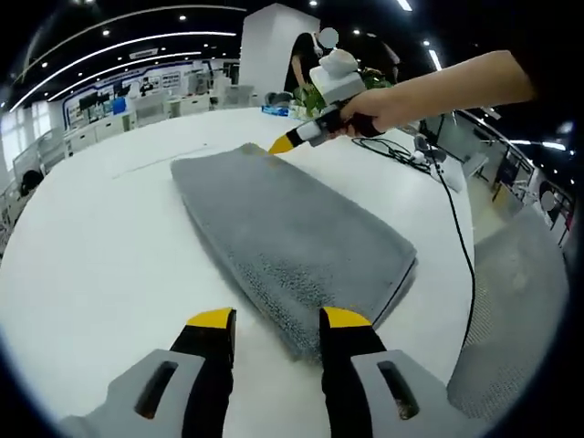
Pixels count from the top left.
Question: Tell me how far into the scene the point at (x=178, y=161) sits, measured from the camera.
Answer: Along the camera's viewing axis, the point at (x=178, y=161) is 29.5 cm out.

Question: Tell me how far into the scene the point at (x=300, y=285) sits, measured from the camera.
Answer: Along the camera's viewing axis, the point at (x=300, y=285) is 14.7 cm out.

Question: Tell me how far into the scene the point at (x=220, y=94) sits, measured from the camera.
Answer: Along the camera's viewing axis, the point at (x=220, y=94) is 218.4 cm out.

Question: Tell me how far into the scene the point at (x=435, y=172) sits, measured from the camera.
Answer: Along the camera's viewing axis, the point at (x=435, y=172) is 47.1 cm out.

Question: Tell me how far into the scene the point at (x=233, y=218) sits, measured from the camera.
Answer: Along the camera's viewing axis, the point at (x=233, y=218) is 19.9 cm out.

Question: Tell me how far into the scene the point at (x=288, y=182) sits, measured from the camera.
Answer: Along the camera's viewing axis, the point at (x=288, y=182) is 26.4 cm out.

